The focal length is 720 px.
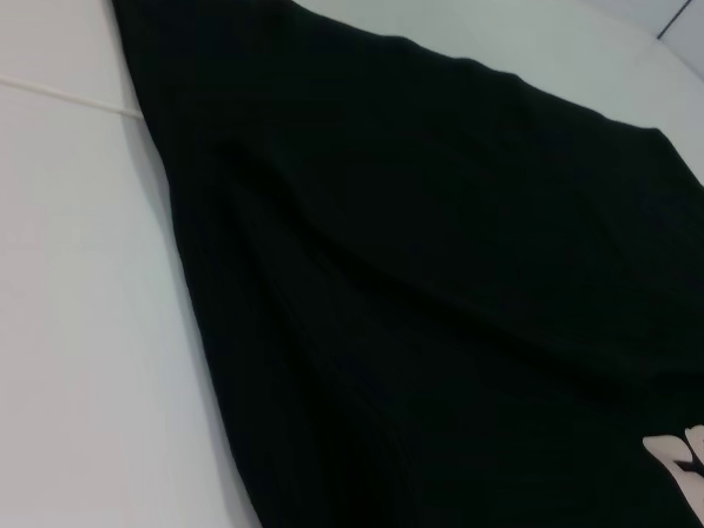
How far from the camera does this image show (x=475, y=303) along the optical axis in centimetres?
31.4

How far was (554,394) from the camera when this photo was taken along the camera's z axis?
0.295m

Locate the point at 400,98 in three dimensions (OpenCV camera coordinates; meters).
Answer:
(0.030, -0.102, 0.441)

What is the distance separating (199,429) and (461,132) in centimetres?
29.6

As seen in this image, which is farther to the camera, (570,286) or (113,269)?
(570,286)

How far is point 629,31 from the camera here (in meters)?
0.997

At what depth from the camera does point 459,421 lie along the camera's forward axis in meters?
0.254

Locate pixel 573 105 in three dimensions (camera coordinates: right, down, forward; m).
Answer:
(0.185, -0.132, 0.607)

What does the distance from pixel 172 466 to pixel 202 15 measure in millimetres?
274

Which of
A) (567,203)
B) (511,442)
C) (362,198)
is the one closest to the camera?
(511,442)

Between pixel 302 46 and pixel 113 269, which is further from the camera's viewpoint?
pixel 302 46

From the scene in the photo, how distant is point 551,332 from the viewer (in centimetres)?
32.7

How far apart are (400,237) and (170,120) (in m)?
0.114

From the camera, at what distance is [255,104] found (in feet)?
1.129

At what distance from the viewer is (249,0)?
43.4 centimetres

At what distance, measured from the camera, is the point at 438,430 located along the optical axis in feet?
0.796

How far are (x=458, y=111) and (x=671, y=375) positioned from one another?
8.26 inches

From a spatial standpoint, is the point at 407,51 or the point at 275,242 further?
the point at 407,51

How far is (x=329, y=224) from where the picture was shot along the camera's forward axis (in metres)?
0.302

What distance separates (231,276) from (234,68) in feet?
0.487

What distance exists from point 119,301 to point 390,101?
0.825ft

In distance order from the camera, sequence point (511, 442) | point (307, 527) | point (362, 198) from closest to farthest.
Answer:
point (307, 527)
point (511, 442)
point (362, 198)

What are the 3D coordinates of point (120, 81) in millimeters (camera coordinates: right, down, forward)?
(-100, -79, 313)
